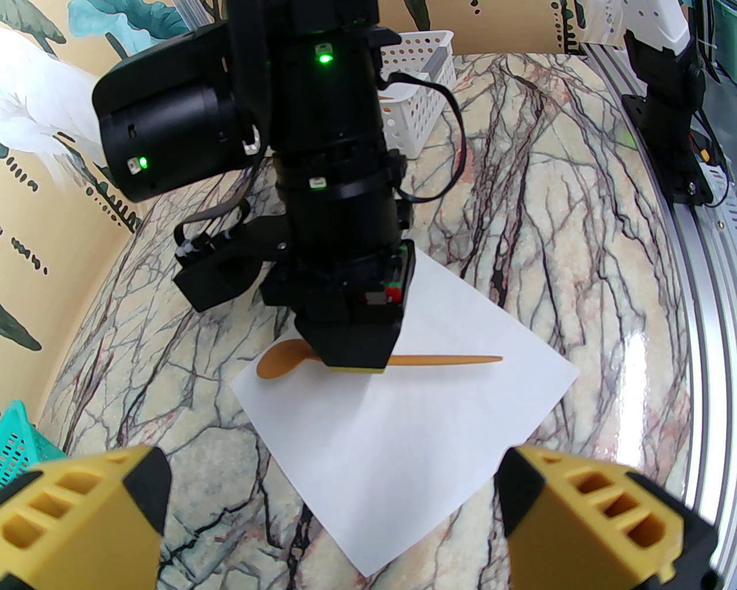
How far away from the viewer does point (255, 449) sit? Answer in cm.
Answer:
27.5 cm.
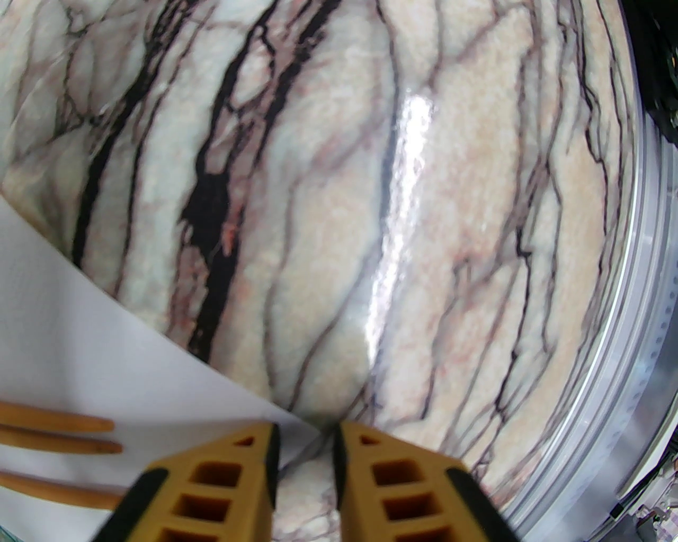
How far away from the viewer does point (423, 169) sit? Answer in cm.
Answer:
8.3 cm.
